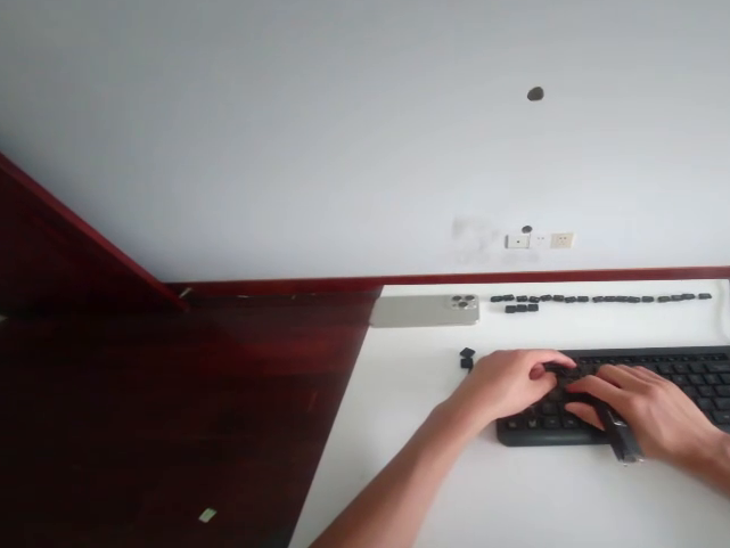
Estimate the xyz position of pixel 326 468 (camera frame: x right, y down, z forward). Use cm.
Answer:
(-4.0, 26.2, 36.5)

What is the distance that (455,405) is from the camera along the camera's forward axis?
0.997 feet

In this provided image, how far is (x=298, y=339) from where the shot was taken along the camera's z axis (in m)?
1.724

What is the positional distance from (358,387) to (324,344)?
4.164ft

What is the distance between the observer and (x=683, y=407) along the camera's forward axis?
23.8 centimetres

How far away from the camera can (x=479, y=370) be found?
13.10 inches

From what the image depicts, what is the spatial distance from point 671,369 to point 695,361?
0.133 ft

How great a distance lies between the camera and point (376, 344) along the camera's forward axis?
50.4 centimetres

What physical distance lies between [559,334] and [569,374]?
0.315 ft

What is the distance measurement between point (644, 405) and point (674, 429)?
0.121ft

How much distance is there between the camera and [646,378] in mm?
272

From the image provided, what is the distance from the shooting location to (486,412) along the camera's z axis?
28.5 centimetres

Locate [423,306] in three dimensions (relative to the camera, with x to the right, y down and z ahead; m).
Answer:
(0.087, 0.065, 0.543)

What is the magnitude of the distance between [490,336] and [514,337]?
33 mm

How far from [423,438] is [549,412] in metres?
0.146

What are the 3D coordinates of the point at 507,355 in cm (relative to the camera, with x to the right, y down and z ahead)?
(14.2, 11.0, 33.2)

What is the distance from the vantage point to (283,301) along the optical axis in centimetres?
198.0

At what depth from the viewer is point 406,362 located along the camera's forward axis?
45.5 centimetres
